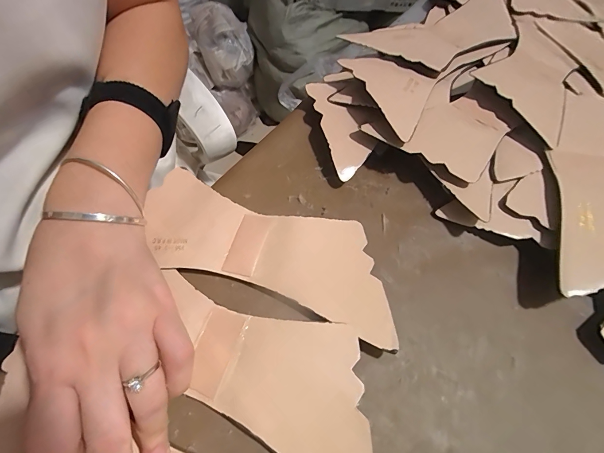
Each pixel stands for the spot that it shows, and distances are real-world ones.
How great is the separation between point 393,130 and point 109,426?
0.893 feet

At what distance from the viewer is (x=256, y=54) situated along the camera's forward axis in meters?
1.224

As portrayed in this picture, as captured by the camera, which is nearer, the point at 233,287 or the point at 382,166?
the point at 233,287

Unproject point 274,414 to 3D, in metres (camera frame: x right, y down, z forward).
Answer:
(-0.017, 0.111, 0.200)

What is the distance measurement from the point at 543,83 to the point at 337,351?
352 millimetres

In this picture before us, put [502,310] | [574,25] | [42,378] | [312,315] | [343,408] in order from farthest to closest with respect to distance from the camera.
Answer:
1. [574,25]
2. [502,310]
3. [312,315]
4. [343,408]
5. [42,378]

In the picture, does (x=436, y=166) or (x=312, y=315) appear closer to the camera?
(x=312, y=315)

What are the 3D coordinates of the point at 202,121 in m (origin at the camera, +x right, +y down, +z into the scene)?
(-0.120, -0.126, 0.399)

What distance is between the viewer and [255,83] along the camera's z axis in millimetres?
1294

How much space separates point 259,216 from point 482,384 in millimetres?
190

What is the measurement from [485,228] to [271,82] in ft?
3.553

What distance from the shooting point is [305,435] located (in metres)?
0.196

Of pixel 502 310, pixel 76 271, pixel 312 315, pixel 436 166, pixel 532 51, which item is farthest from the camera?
pixel 532 51

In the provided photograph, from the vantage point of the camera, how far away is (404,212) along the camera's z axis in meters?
0.292

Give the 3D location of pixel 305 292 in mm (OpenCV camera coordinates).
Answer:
(2, 46, 238)

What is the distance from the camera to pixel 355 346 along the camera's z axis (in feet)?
0.721

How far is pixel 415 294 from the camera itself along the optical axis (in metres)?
0.256

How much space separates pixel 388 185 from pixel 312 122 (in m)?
0.094

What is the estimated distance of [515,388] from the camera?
23.3 centimetres

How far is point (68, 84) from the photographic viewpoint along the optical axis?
232 millimetres

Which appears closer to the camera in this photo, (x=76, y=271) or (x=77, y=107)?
(x=76, y=271)

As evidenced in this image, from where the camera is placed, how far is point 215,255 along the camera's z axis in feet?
0.815

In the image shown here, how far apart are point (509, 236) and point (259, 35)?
117.0cm
